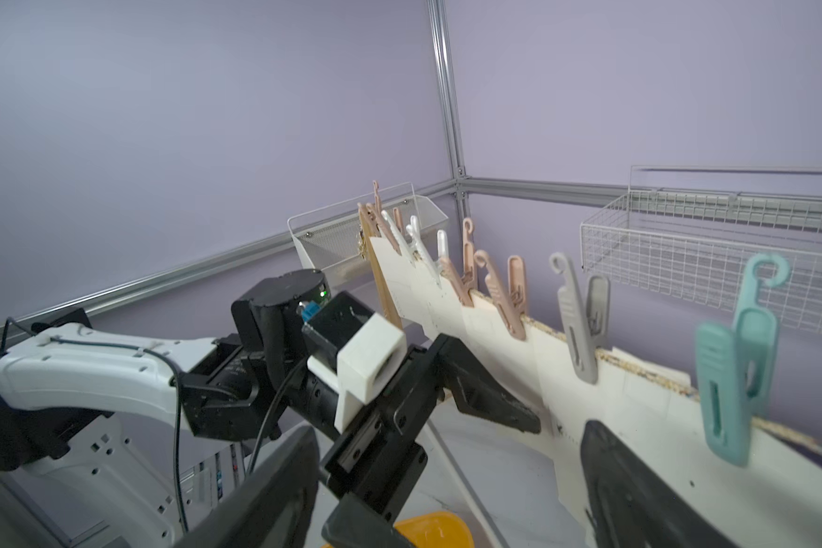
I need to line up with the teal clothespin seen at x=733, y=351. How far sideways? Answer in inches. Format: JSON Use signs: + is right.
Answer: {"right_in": 4.1}
